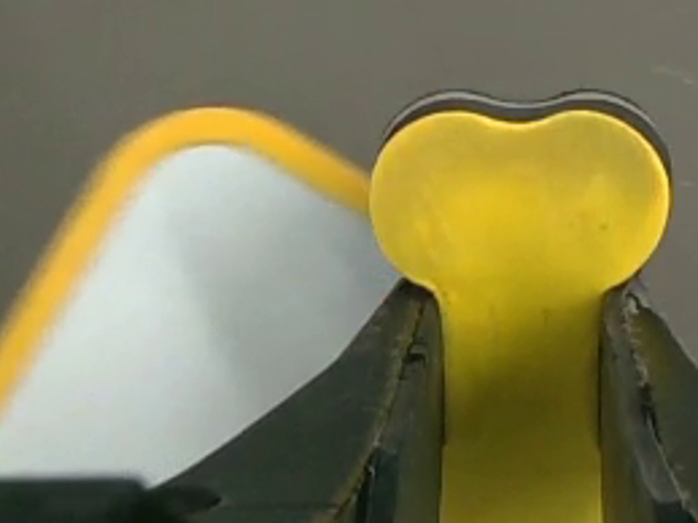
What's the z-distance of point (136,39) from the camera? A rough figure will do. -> ~0.36 m
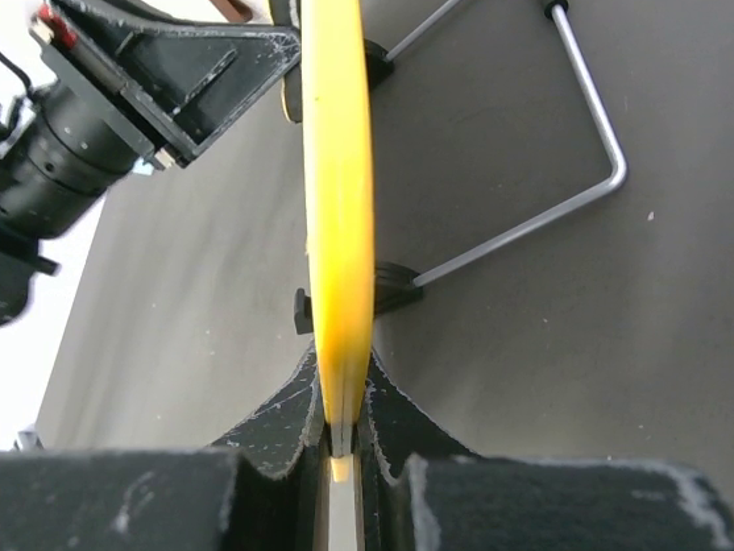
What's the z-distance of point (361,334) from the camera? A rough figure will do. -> ~0.08 m
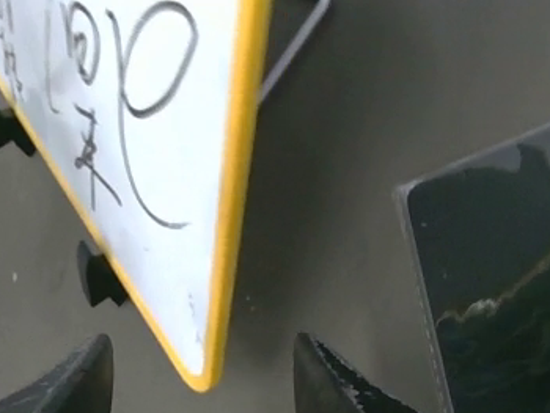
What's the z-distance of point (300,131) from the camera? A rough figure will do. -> ~0.27 m
